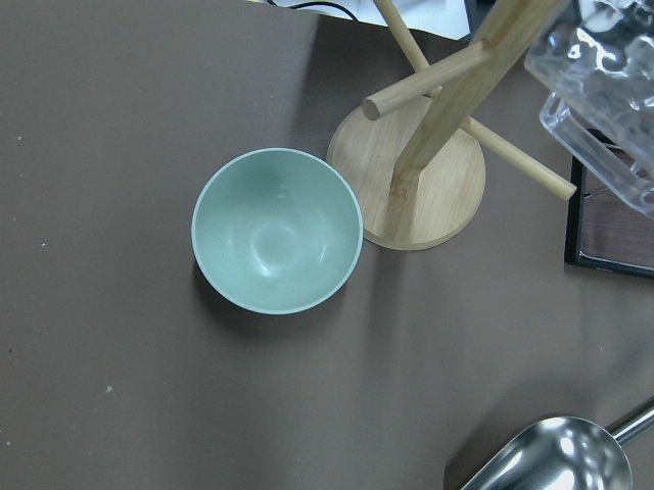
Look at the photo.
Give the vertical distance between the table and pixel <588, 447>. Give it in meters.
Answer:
about 0.022 metres
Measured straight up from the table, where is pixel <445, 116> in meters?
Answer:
about 0.148 metres
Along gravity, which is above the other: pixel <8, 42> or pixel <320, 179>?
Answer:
pixel <320, 179>
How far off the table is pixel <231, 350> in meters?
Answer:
about 0.000 metres
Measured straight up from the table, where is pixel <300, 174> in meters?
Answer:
about 0.038 metres
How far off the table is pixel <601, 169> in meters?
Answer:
about 0.223 metres
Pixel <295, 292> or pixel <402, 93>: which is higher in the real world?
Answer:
pixel <402, 93>
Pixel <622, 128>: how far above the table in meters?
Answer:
about 0.266 metres
